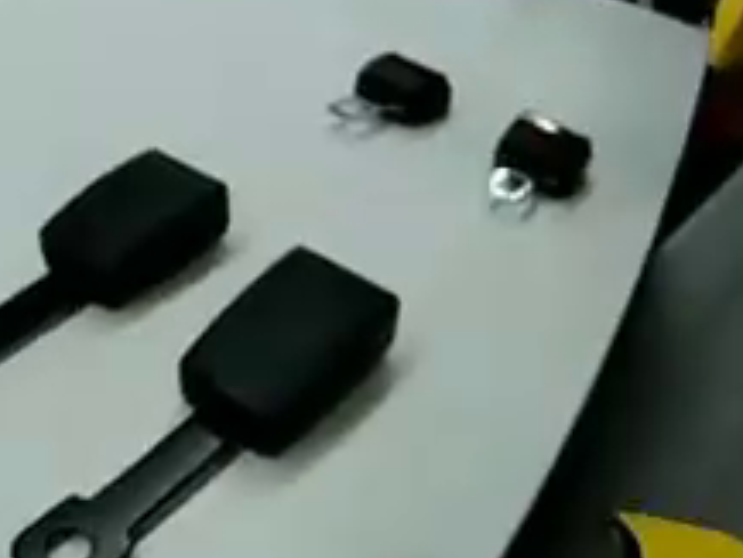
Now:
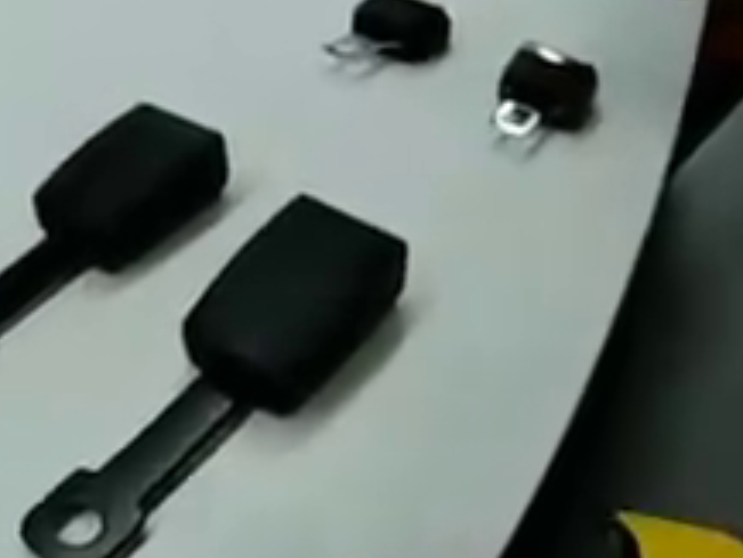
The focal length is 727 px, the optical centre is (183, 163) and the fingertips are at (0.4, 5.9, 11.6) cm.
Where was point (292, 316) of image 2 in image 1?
[284, 362]
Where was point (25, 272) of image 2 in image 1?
[27, 303]
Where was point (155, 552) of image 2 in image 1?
out of view
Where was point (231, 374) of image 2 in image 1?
[222, 415]
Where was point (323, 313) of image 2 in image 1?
[314, 361]
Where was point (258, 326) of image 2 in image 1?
[250, 371]
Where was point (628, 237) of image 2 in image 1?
[611, 304]
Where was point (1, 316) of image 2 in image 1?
[2, 344]
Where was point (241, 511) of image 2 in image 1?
[226, 544]
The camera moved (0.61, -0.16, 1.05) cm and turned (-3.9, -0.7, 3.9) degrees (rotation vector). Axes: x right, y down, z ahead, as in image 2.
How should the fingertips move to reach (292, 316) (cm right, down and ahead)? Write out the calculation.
Match in image 1: (284, 362)
Lens distortion: too large to triangulate
Depth ≈ 22.4 cm
Right of the camera = (x - centre x) * depth / focal length = (292 - 183) * 22.4 / 727 = 3.4 cm
Down from the camera = (y - centre y) * depth / focal length = (316 - 163) * 22.4 / 727 = 4.7 cm
Offset = (right, down, depth) - fingertips = (3.4, 4.7, 22.4) - (0.4, 5.9, 11.6) = (3.0, -1.2, 10.8) cm
If I closed now, would that point be between the fingertips? no
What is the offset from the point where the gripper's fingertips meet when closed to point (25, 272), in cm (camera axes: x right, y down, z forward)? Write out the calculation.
Match in image 1: (27, 303)
Lens distortion: small
With the camera's turn undone = (27, 303) rotated by (3.9, 0.7, -3.9) degrees = (46, 262)
Disparity in x = 46 - 25 = 21 px
Pixels from centre = 46 - 183 = -137 px
Depth = (focal length * move right - pixels from centre * move ahead) / disparity = (727 * 0.61 - (-137) * 1.05) / 21 = (443.47 - (-143.85)) / 21 = 587.32 / 21 = 28.0 cm
Right of the camera ≈ -6.2 cm
Down from the camera ≈ 4.3 cm
Offset = (right, down, depth) - fingertips = (-6.2, 4.3, 28.0) - (0.4, 5.9, 11.6) = (-6.6, -1.6, 16.4) cm
If I closed now, would that point be between the fingertips? no
